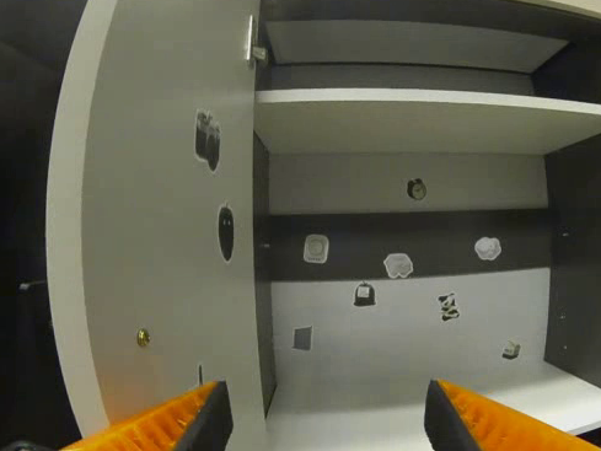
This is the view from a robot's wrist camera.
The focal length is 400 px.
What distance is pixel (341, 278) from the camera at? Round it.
Around 60 centimetres.

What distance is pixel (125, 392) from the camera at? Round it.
Around 12 centimetres.

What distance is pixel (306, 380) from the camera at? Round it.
Around 61 centimetres.

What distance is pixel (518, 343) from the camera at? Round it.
Around 57 centimetres.

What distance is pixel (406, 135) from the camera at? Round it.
Around 49 centimetres.

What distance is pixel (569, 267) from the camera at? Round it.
Around 51 centimetres.

